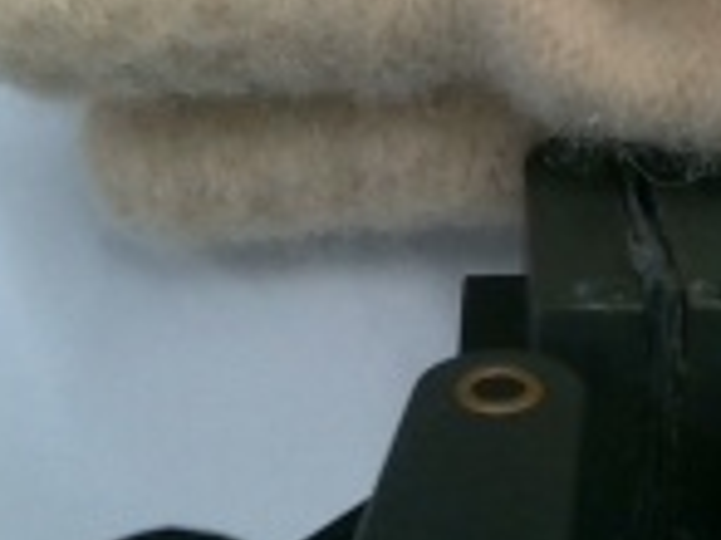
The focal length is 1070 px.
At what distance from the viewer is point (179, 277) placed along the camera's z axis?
0.421ft

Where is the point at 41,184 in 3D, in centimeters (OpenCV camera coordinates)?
(-3.9, -1.1, 13.8)

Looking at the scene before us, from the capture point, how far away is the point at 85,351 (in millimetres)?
127

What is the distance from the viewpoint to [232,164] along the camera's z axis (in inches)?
4.83

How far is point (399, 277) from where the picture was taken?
0.384 ft

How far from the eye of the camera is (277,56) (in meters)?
0.107

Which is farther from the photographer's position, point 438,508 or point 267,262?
point 267,262

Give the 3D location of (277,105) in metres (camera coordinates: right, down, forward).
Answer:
(-0.009, -0.018, 0.120)

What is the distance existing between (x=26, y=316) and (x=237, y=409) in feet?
0.094

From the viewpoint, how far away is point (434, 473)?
0.064 metres

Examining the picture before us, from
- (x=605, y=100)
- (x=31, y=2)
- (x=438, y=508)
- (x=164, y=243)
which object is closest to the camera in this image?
(x=438, y=508)

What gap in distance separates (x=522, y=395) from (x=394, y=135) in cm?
4.7

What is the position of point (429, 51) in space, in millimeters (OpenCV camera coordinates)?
(7, -21, 103)

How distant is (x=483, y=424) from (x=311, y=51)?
0.051 m

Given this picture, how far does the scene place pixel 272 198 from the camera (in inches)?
4.86

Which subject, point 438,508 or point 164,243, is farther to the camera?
point 164,243

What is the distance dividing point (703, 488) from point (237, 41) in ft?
0.201

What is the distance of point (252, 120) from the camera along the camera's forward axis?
4.75 inches

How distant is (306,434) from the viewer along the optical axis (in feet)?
0.383

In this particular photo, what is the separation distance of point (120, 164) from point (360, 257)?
0.029 m

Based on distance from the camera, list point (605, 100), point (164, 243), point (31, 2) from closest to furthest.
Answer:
point (605, 100) < point (31, 2) < point (164, 243)
